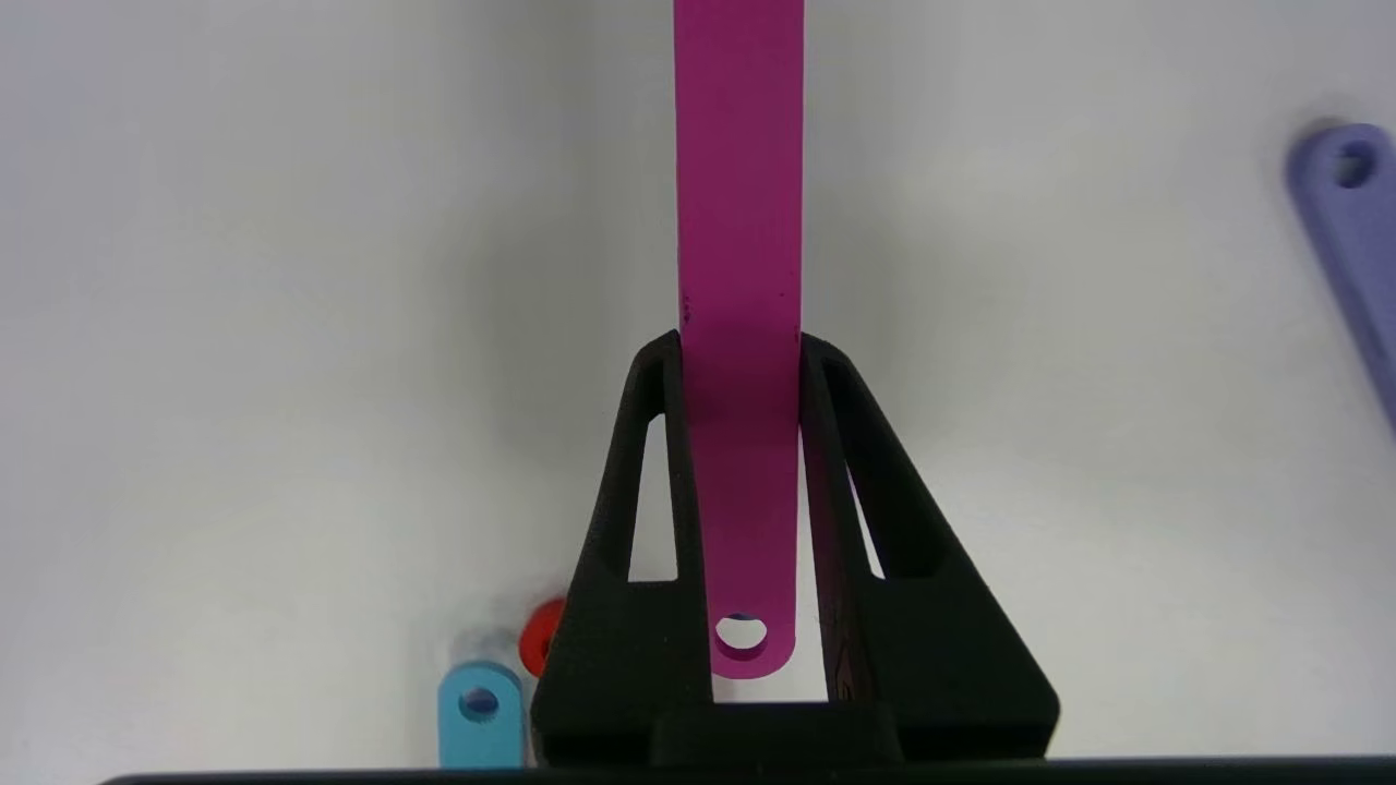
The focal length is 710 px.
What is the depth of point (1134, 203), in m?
0.16
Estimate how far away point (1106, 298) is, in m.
0.16
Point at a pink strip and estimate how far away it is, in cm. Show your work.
Position in the image: (741, 219)
Endpoints: (681, 339), (801, 339)
Size in pixels = 801 - 681 = 120 px
Actual size ~ 2.0 cm
Depth = focal length * actual size / size in pixels = 710 * 2.0 / 120 = 11.8 cm
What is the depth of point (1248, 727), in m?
0.18
